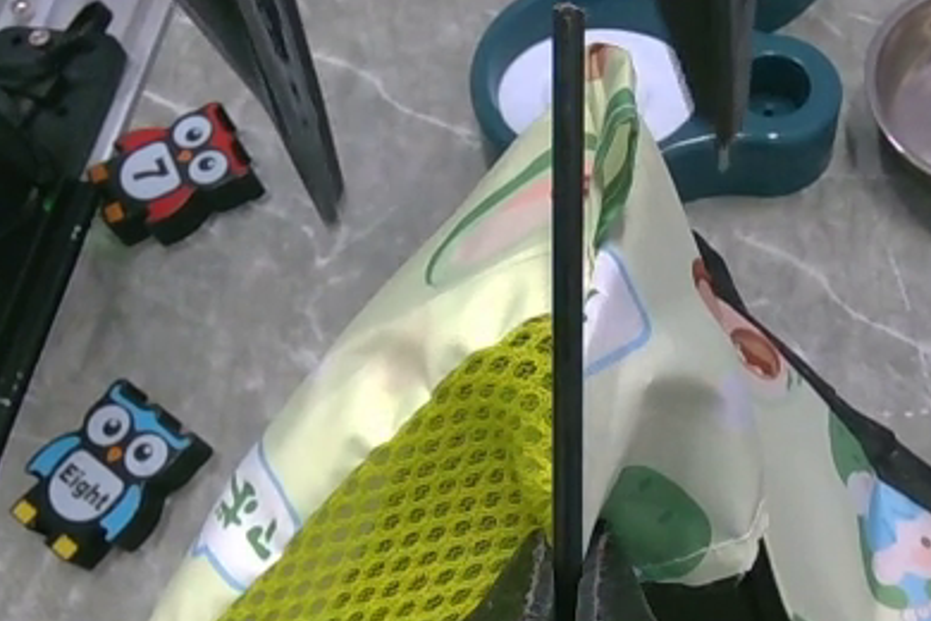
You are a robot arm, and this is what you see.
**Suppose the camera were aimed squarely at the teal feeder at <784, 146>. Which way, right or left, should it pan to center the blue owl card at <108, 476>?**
Left.

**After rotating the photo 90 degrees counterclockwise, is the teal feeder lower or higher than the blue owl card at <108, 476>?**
Higher.

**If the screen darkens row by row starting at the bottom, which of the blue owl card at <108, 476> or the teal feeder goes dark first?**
The blue owl card.

